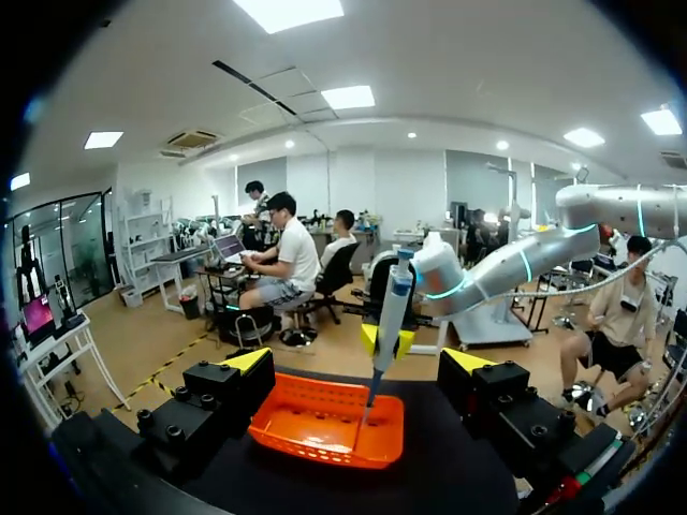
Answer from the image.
Can you estimate how far point <430, 138> is from the pipette seen at <391, 310>?
Answer:
about 14.8 feet
What's the distance to the pipette seen at <391, 310> from the camera position?
Answer:
about 0.8 feet
the camera and point <363, 178> more than 7 feet apart?
Answer:
yes
Range to point <228, 211>?
Answer:
about 17.7 feet
Estimate the depth separation of point <350, 196> relative to point <430, 138>.
Answer:
about 3.8 feet
Which object lies further away from the lens, point <180, 171> or point <332, 355>?
Answer:
point <180, 171>
